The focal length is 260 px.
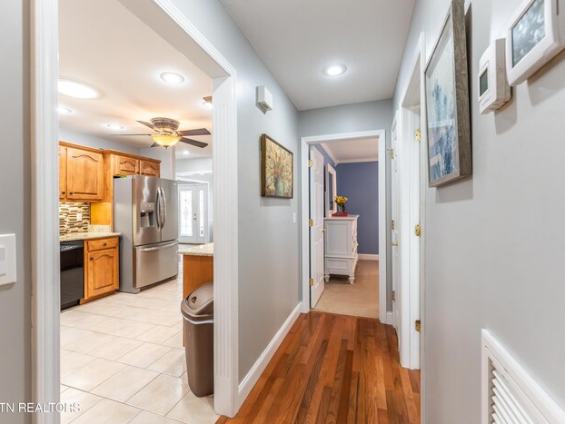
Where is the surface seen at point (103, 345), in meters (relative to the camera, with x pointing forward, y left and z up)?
(2.51, 1.70, -1.27)

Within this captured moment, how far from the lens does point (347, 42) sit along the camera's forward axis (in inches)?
75.2

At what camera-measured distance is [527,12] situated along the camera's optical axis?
470mm

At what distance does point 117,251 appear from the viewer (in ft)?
13.6

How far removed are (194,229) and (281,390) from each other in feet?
22.8

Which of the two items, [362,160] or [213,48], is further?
[362,160]

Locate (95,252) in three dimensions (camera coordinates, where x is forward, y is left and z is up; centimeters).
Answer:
(382, 271, -59)

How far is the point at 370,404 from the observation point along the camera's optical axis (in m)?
1.73

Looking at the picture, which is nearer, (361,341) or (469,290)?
(469,290)

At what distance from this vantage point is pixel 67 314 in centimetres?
327

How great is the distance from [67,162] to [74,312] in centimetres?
206

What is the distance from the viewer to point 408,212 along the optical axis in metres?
2.13

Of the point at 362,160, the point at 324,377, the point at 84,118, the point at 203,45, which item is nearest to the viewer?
the point at 203,45

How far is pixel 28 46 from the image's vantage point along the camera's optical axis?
24.7 inches

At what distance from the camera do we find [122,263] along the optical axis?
4.14m

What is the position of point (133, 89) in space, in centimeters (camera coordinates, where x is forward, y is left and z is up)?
(276, 157, 129)

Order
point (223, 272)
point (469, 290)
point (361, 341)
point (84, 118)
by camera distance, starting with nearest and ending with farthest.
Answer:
point (469, 290), point (223, 272), point (361, 341), point (84, 118)

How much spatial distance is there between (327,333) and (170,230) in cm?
331

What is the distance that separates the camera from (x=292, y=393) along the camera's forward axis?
1.83m

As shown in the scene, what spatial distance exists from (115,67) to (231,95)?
1489 millimetres

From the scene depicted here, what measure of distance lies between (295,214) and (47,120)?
2.51m

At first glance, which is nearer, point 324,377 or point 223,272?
point 223,272

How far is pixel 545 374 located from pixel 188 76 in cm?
297
